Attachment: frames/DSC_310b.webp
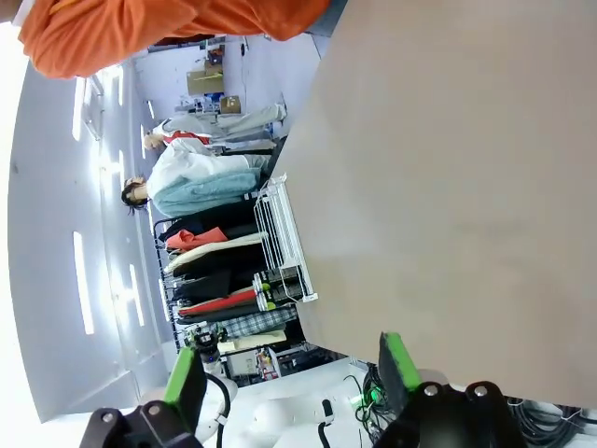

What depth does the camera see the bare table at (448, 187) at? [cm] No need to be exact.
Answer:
38 cm
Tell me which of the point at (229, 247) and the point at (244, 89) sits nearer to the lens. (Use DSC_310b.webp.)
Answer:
the point at (229, 247)
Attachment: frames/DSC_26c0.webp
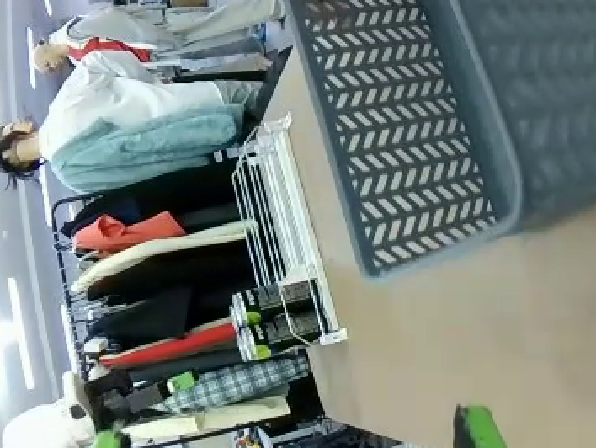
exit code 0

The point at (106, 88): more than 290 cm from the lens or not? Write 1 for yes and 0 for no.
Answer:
0
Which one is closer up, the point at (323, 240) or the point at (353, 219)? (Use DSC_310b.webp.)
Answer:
the point at (353, 219)
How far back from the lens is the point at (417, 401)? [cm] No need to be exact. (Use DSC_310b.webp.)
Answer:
9 cm
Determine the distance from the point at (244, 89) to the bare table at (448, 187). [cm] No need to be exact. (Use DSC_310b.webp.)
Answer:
482 cm
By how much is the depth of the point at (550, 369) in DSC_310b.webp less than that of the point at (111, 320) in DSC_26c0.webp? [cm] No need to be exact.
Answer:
179 cm
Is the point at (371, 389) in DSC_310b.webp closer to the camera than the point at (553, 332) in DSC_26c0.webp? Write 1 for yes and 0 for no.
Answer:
0
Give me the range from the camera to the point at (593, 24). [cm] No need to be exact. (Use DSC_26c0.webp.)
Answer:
28 cm
